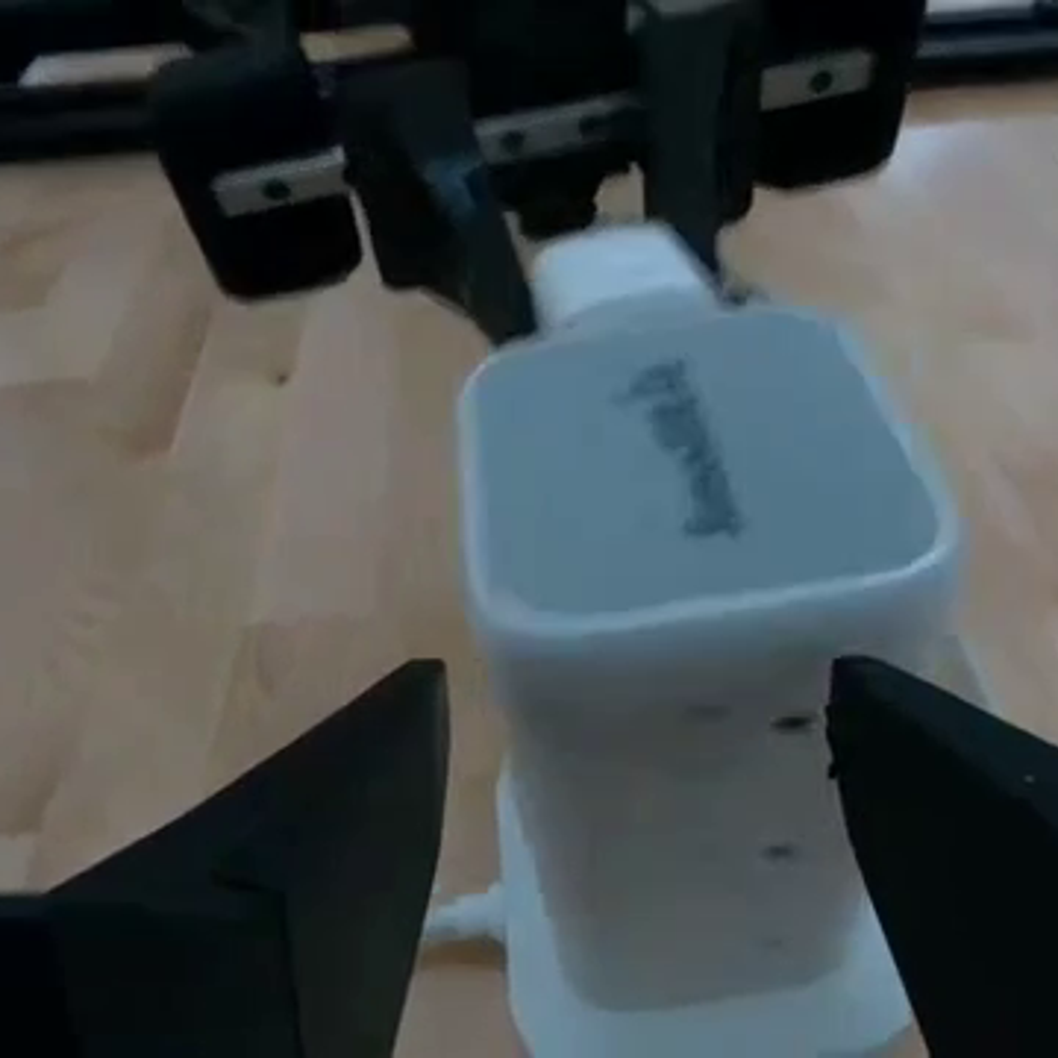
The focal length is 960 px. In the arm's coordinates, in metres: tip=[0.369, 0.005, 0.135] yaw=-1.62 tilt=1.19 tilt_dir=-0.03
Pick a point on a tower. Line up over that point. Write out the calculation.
Tower: at (712, 559)
Where the gripper would land: (632, 692)
Offset right in the picture: about 0.009 m
Offset up in the picture: about 0.013 m
Picture right, in the arm's axes = (cos(yaw), sin(yaw)) = (cos(-1.62), sin(-1.62)) = (-0.049, -0.999)
Picture up, in the arm's axes = (-sin(yaw), cos(yaw)) = (0.999, -0.049)
Move = offset right * picture right + offset up * picture up = 0.009 * (-0.049, -0.999) + 0.013 * (0.999, -0.049) = (0.013, -0.010) m
Target = tip + move = (0.369, 0.005) + (0.013, -0.010) = (0.382, -0.005) m
Length of the move = sqrt(0.013^2 + (-0.010)^2) = 0.016 m
Already lined up (within 0.02 m)? 0.016 < 0.02, so yes
